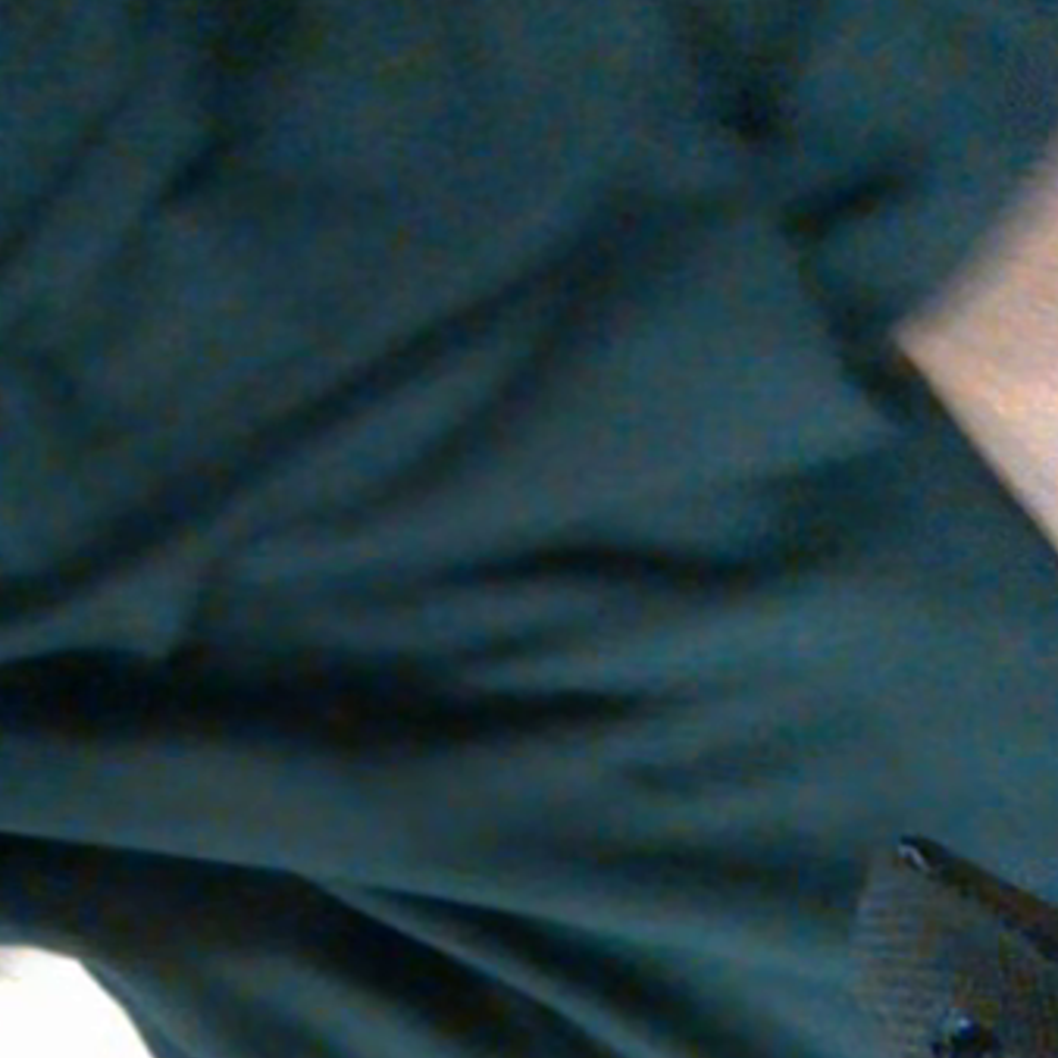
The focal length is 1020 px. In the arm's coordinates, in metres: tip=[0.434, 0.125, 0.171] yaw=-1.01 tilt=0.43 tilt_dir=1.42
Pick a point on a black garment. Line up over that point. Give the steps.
Black garment: at (374, 564)
Spot straight below the gripper: (621, 554)
Gap right in the image: about -0.067 m
Gap up in the image: about -0.007 m
Image right, in the arm's axes = (cos(yaw), sin(yaw)) = (cos(-1.01), sin(-1.01)) = (0.532, -0.847)
Image up, in the arm's axes = (-sin(yaw), cos(yaw)) = (0.847, 0.532)
Move = gap right * image right + gap up * image up = -0.067 * (0.532, -0.847) + (-0.007) * (0.847, 0.532) = (-0.042, 0.053) m
New position = tip + move = (0.434, 0.125) + (-0.042, 0.053) = (0.392, 0.178) m
Length of the move = sqrt((-0.042)^2 + 0.053^2) = 0.068 m
Already lined up (within 0.02 m)? 0.068 >= 0.02, so no
